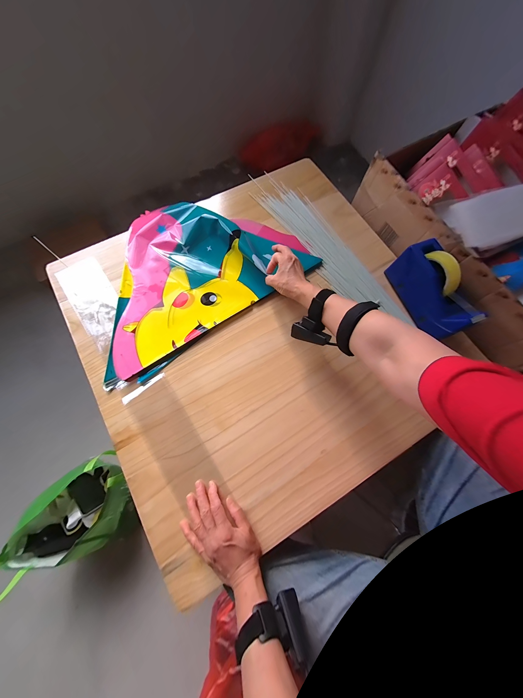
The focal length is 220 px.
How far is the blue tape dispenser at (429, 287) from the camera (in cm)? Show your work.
Endpoints: (409, 246), (456, 333)
Real span ~ 20.8 cm
Apparent span = sqrt((456 - 409)**2 + (333 - 246)**2) = 99 px
Distance = focal length * real span / apparent span = 220 * 20.8 / 99 = 46.2 cm
